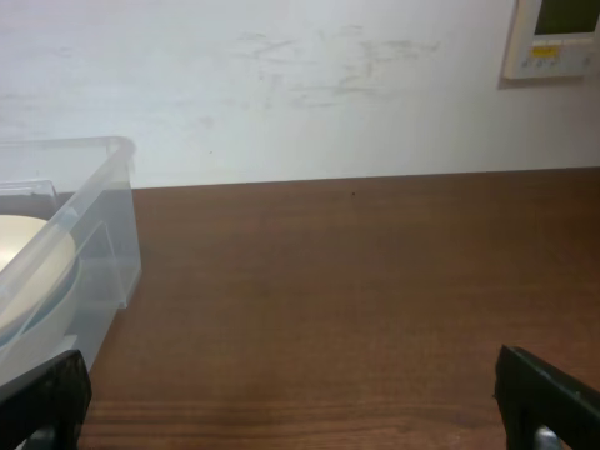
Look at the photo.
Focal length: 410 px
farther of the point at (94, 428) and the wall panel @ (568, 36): The wall panel @ (568, 36).
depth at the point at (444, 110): 23.5 inches.
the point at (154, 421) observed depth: 10.5 inches.
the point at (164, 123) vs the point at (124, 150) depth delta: 8.9 inches.
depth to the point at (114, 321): 13.9 inches.
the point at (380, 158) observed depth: 24.5 inches.
